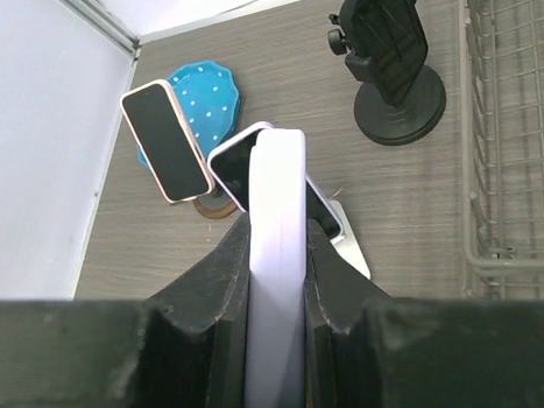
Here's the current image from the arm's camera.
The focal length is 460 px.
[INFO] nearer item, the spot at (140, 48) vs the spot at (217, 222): the spot at (217, 222)
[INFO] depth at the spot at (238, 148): 42.3 centimeters
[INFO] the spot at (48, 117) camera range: 77.0 centimeters
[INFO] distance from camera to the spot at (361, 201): 53.6 centimeters
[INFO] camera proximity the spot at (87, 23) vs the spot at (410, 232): the spot at (410, 232)
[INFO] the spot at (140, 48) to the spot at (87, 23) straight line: 10.3 centimeters
